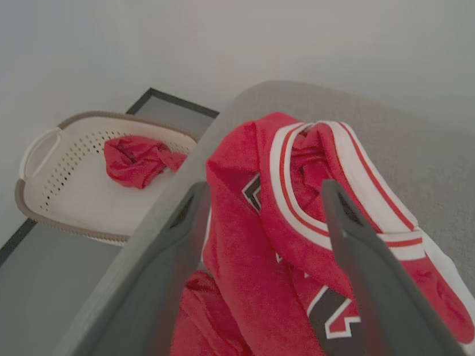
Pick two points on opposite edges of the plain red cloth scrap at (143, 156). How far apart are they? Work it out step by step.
Real span ≈ 11.4 cm
Edges: (139, 189), (146, 137)
Span in the image = √((146 - 139)² + (189 - 137)²) = 52 px
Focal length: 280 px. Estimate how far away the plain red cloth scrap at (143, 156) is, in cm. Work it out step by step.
Depth = focal length · real span / span in the image = 280 · 11.4 / 52 = 61.4 cm
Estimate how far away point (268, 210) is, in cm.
21.7
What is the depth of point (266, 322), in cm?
17.1
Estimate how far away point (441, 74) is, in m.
0.42
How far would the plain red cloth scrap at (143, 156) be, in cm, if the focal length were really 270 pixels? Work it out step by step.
Depth = focal length · real span / span in the image = 270 · 11.4 / 52 = 59.2 cm
